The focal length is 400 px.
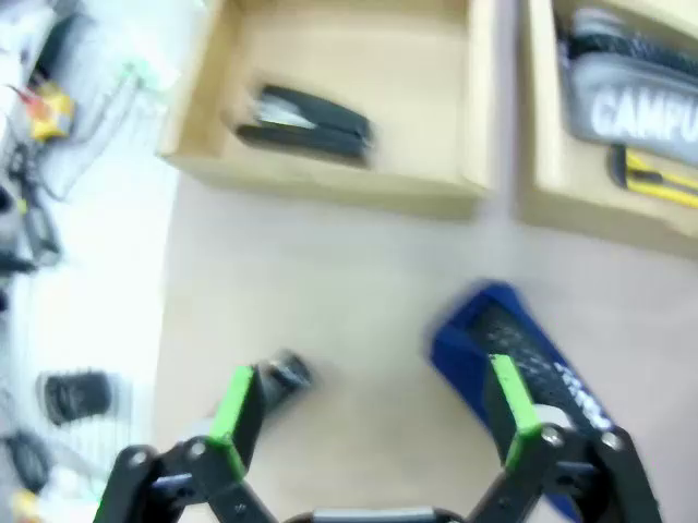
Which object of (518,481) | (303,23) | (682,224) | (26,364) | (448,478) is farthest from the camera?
(26,364)

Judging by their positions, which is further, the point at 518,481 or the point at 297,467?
the point at 297,467

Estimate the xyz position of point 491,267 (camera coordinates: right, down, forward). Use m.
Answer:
(0.114, -0.001, 0.305)

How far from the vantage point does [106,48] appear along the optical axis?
579 millimetres

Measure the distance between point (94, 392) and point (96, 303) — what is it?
0.464 feet

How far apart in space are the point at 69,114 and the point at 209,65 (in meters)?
0.49

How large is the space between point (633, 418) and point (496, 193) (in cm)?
23.7

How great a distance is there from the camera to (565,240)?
0.29 m

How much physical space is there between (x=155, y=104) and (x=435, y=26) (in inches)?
17.53

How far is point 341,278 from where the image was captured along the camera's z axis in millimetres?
326

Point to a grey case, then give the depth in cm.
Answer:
(638, 104), 23.6 cm

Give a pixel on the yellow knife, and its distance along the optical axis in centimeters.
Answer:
(654,181), 28.1 centimeters

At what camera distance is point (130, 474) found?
0.08 meters

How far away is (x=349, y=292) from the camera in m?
0.32

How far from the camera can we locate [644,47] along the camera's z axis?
219mm

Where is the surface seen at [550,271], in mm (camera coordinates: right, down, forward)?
(164, 2, 296)

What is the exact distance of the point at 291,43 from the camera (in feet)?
1.15

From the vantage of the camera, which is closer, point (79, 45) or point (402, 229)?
point (402, 229)

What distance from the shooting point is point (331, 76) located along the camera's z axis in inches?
13.39
